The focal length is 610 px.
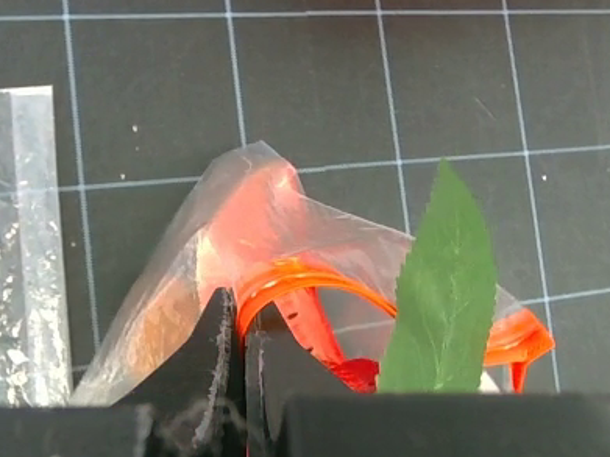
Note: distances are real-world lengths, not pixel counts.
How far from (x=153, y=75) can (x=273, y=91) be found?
79 mm

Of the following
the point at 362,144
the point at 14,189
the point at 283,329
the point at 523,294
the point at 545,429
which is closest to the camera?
the point at 545,429

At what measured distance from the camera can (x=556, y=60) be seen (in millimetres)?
482

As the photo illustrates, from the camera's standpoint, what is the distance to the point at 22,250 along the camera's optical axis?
349mm

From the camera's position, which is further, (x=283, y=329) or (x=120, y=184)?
(x=120, y=184)

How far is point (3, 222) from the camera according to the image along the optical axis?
1.139 feet

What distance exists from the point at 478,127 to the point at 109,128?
25.9 cm

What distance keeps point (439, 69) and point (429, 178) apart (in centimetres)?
8.1

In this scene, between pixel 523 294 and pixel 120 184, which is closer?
pixel 120 184

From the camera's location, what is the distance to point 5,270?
1.132 feet

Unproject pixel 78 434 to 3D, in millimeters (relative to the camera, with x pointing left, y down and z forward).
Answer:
(12, 11, 32)

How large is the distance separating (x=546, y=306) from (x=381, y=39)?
227 mm

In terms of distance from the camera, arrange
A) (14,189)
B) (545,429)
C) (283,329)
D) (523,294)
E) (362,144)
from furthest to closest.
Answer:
(523,294), (362,144), (14,189), (283,329), (545,429)

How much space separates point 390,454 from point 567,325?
473mm

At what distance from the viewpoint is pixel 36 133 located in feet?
1.173

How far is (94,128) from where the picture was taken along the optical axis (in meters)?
0.369

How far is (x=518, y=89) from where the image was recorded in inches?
18.45

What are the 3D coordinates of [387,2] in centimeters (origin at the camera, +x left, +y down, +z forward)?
(-5.8, -16.1, 44.1)

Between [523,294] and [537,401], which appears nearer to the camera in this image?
[537,401]

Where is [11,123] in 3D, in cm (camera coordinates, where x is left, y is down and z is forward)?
(17.6, -6.3, 35.4)

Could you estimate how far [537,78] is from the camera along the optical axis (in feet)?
1.557

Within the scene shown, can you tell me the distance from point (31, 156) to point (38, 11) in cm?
9.1

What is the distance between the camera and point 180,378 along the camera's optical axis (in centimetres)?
9.2
